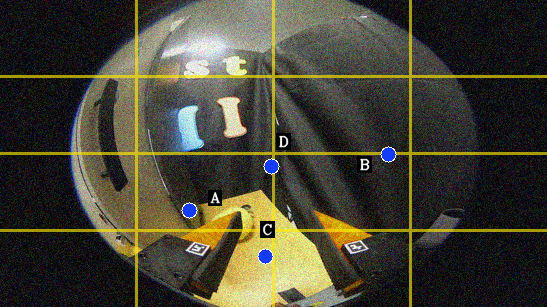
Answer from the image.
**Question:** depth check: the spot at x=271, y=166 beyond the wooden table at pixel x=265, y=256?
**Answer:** yes

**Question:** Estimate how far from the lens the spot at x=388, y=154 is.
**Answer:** About 0.415 meters.

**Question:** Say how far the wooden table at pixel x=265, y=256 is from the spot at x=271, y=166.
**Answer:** Around 0.711 meters.

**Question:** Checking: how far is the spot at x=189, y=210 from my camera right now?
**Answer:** The camera is 0.383 meters from the spot at x=189, y=210.

